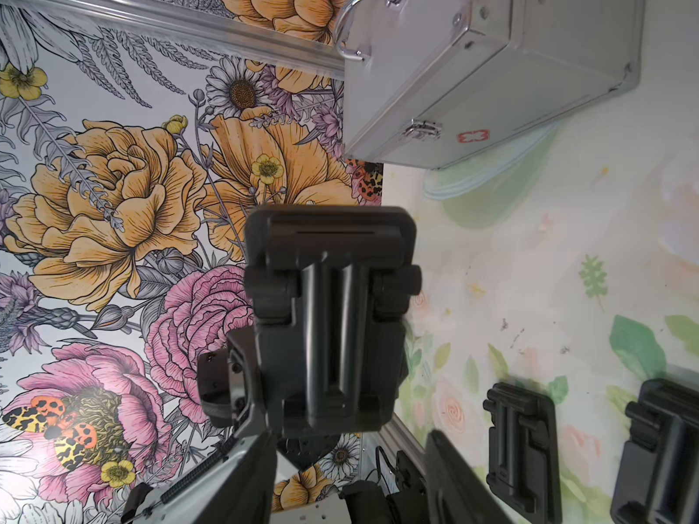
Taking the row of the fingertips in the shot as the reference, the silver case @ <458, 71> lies above it.
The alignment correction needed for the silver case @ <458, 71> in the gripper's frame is 8 cm to the right and 12 cm up.
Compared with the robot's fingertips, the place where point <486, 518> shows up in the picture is lower.
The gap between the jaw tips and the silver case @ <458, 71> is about 24 cm.
